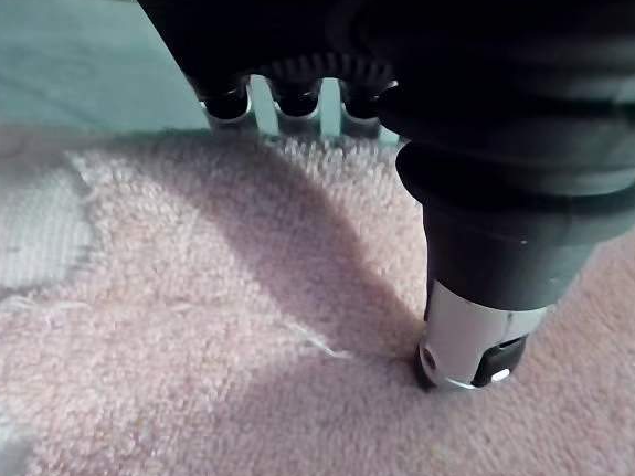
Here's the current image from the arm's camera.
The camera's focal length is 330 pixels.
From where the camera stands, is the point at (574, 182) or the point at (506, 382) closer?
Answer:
the point at (574, 182)
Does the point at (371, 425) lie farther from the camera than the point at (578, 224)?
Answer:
yes
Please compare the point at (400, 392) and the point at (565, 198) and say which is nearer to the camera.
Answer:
the point at (565, 198)
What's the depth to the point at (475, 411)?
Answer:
approx. 3.3 inches
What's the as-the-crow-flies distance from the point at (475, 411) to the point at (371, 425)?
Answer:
approx. 1.1 inches
